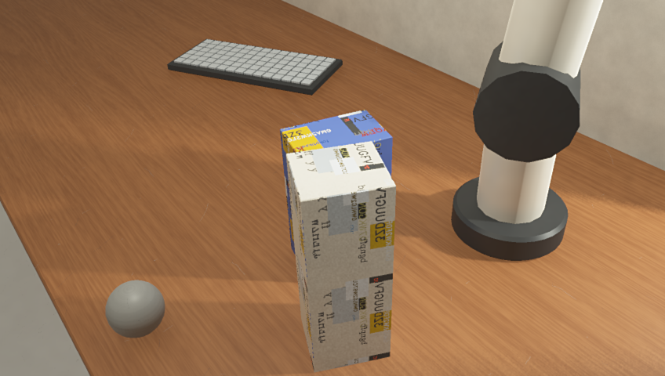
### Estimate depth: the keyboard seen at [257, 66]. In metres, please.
1.093m

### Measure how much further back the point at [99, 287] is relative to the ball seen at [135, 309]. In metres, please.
0.094m

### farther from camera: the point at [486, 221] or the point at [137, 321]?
the point at [486, 221]

